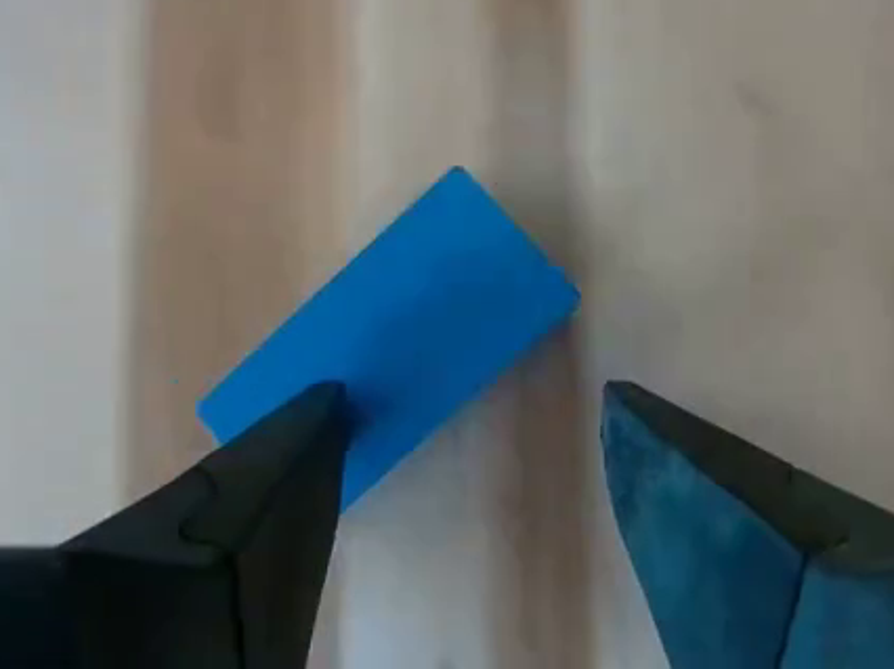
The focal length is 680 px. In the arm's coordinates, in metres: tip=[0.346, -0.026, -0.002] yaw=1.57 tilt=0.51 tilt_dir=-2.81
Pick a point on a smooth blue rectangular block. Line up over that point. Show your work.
Smooth blue rectangular block: pixel (439, 305)
Where the gripper would land: (485, 413)
Gap right in the picture ~ -0.006 m
Gap up in the picture ~ 0.018 m
Picture right, in the arm's axes = (cos(yaw), sin(yaw)) = (cos(1.57), sin(1.57)) = (0.001, 1.000)
Picture up, in the arm's axes = (-sin(yaw), cos(yaw)) = (-1.000, 0.001)
Move = gap right * picture right + gap up * picture up = -0.006 * (0.001, 1.000) + 0.018 * (-1.000, 0.001) = (-0.018, -0.006) m
New position = tip + move = (0.346, -0.026) + (-0.018, -0.006) = (0.328, -0.032) m
Distance to move = sqrt((-0.018)**2 + (-0.006)**2) = 0.019 m
Lined up to begin with (within 0.02 m)? 0.019 < 0.02, so yes
